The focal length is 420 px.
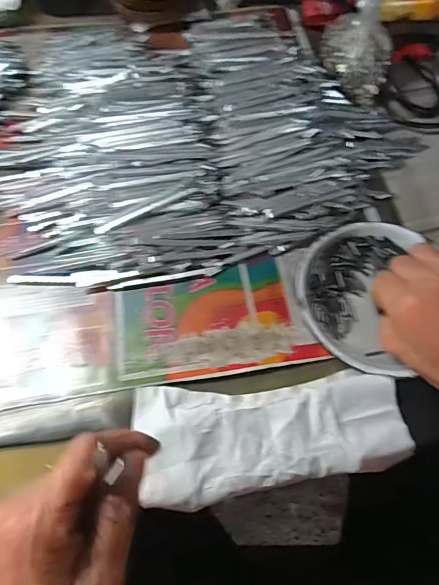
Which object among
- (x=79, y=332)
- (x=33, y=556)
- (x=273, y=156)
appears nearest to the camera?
(x=33, y=556)

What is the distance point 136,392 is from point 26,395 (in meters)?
0.080

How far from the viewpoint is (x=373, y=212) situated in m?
0.383

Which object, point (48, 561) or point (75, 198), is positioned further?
point (75, 198)

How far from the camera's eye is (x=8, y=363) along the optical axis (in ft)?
1.067

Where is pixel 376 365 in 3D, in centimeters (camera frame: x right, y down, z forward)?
(11.6, 5.4, 30.9)

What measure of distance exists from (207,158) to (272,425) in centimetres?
23.0

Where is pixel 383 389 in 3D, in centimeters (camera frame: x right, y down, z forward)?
(11.4, 6.7, 28.9)

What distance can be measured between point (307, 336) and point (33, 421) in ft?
0.673

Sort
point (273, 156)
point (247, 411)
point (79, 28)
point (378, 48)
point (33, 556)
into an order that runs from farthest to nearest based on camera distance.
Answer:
point (79, 28), point (378, 48), point (273, 156), point (247, 411), point (33, 556)

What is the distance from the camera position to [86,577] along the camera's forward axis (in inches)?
7.52

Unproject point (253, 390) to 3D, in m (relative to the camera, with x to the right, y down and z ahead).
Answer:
(0.025, 0.072, 0.312)

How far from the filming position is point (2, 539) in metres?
0.184

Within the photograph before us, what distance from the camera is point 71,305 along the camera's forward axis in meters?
0.346

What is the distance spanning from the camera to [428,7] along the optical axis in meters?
0.449

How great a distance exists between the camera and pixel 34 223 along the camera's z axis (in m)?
0.380

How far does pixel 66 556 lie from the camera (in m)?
0.187

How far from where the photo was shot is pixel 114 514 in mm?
204

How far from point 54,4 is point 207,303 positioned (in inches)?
17.83

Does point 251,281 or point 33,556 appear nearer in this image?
point 33,556

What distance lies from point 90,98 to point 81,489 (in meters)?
0.360

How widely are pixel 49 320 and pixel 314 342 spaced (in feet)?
0.683
